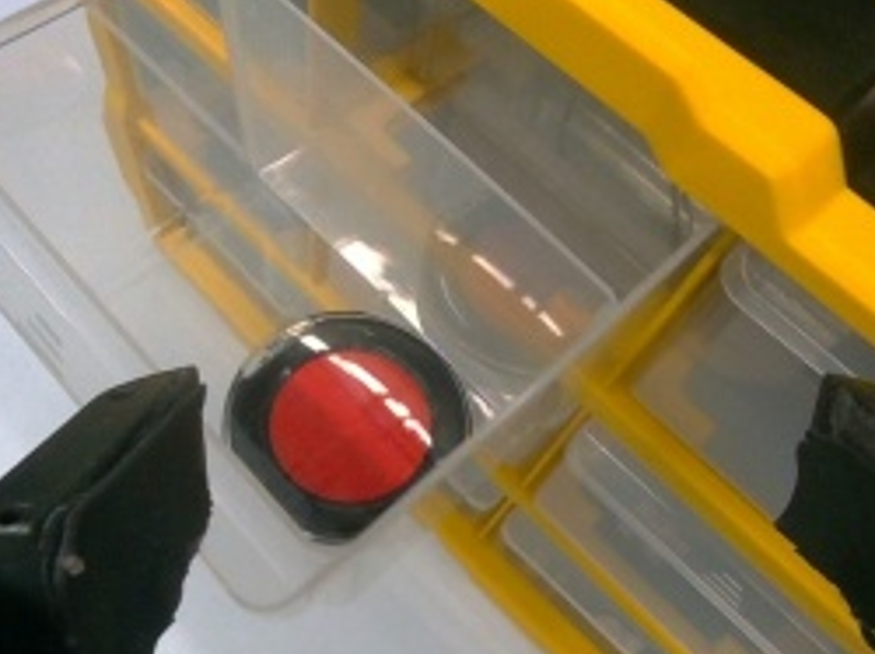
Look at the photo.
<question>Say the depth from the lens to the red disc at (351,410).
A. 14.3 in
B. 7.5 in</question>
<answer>B</answer>
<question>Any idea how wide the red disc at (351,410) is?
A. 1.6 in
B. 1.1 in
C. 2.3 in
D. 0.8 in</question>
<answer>A</answer>
